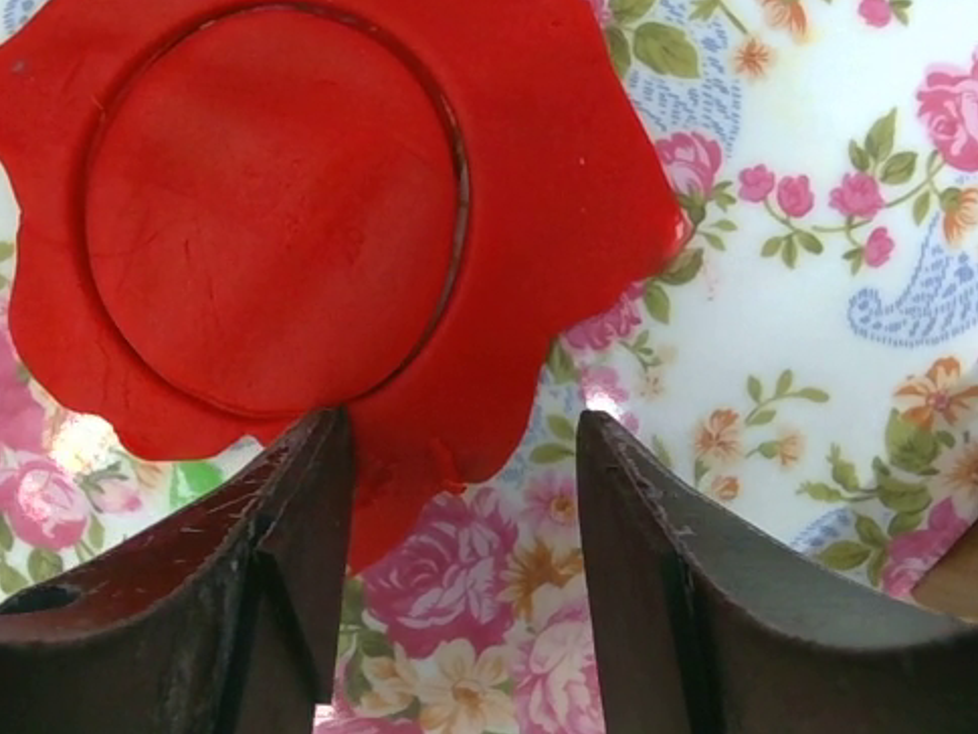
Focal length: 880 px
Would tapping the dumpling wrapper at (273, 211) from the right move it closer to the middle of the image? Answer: no
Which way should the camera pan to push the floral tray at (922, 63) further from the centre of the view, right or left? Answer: left
